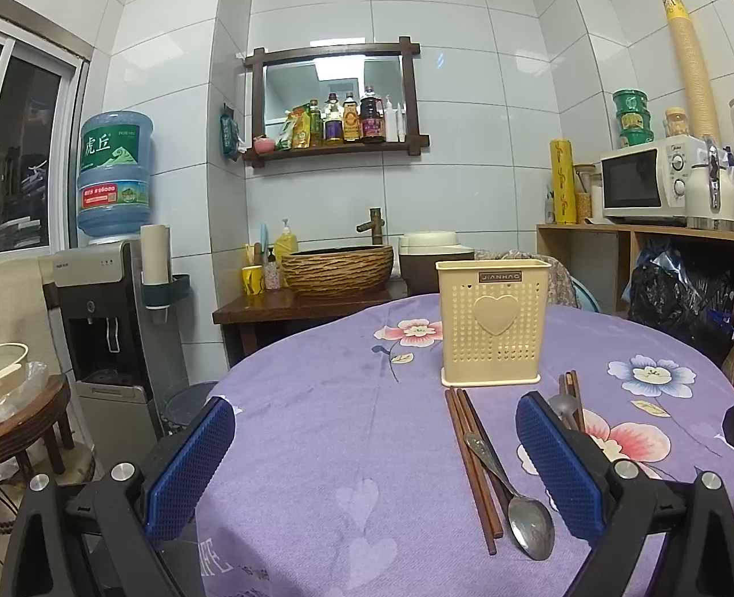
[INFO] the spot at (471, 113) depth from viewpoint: 135.9 cm
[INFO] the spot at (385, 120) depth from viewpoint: 128.1 cm
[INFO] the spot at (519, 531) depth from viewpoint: 18.4 cm
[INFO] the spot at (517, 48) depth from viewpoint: 128.8 cm
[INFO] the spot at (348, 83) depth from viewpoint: 132.9 cm
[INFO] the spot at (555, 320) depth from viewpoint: 64.3 cm
